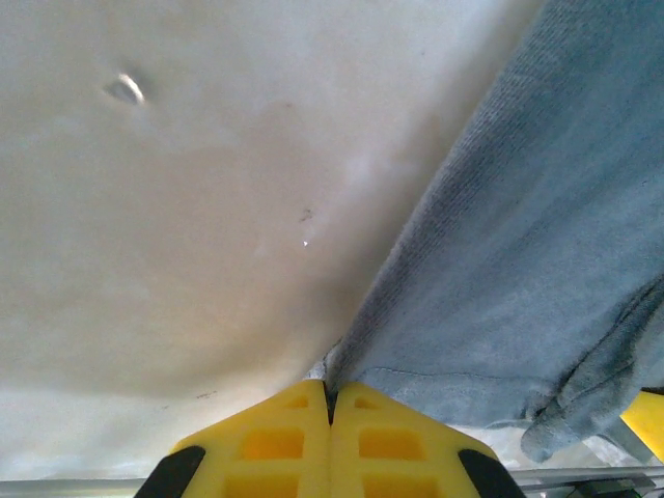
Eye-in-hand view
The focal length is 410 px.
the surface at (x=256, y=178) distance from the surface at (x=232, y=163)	0.5 centimeters
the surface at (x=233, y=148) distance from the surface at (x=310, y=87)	1.6 centimeters
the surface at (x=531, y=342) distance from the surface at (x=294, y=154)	11.6 centimeters
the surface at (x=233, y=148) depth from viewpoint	6.6 centimeters
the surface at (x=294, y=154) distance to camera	7.1 centimeters
